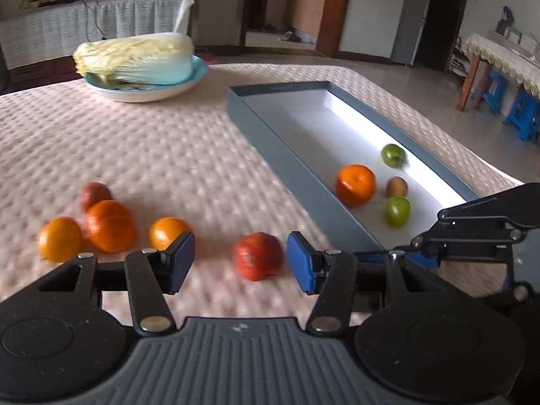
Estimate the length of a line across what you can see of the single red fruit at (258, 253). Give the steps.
Real size ~ 3.4 cm
Edge pixels: (255, 232), (263, 280)
Apparent size = sqrt((263 - 255)**2 + (280 - 232)**2) = 49 px
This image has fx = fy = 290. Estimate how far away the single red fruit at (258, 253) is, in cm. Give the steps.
Distance = focal length * real size / apparent size = 290 * 3.4 / 49 = 20.1 cm
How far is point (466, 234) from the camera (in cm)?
12.5
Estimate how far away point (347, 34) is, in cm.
244.2
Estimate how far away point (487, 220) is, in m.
0.122
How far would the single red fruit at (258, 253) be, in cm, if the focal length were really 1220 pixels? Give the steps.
Distance = focal length * real size / apparent size = 1220 * 3.4 / 49 = 84.7 cm
